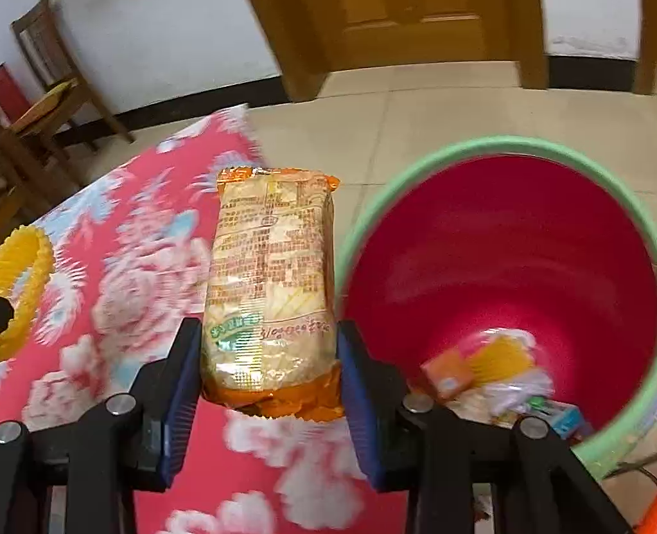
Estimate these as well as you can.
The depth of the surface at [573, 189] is 261 millimeters.
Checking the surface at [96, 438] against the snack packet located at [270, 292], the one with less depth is the surface at [96, 438].
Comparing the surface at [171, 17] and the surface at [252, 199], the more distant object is the surface at [171, 17].
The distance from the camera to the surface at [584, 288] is 311 millimeters.
